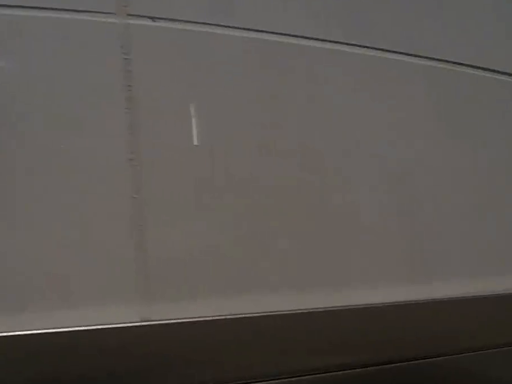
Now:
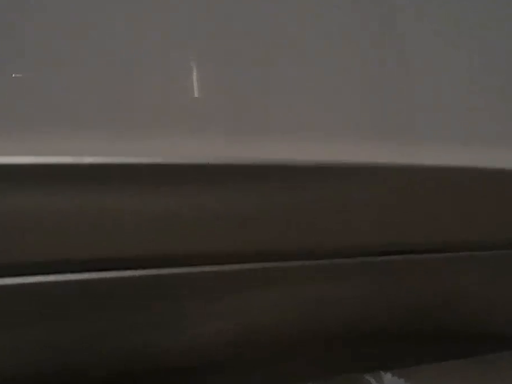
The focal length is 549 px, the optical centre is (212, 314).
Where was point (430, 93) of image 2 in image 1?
[441, 245]
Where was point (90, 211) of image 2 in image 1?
[245, 344]
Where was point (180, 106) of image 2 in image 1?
[290, 272]
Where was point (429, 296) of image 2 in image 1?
[442, 383]
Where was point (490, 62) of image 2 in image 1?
[481, 216]
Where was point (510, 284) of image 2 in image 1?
[494, 371]
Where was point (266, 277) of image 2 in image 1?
[344, 378]
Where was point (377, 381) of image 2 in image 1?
out of view
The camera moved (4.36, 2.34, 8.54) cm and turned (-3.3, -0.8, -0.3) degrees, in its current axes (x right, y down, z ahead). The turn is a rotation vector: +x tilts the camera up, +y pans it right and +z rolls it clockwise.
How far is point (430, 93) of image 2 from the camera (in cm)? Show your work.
Same point in image 1: (441, 245)
Lens distortion: too large to triangulate
Depth ≈ 16.9 cm
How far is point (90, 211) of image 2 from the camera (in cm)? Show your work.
Same point in image 1: (245, 344)
Lens distortion: small
Corrected for the turn = (245, 344) rotated by (3.3, 0.8, 0.3) degrees = (253, 313)
Parallax in x = 253 - 90 = 163 px
Pixels from centre = 253 - 212 = 41 px
Depth = (focal length · move right - pixels from centre · move ahead) / parallax = (549 · 4.36 - 41 · 8.54) / 163 = (2393.64 - 350.14) / 163 = 2043.5 / 163 = 12.5 cm
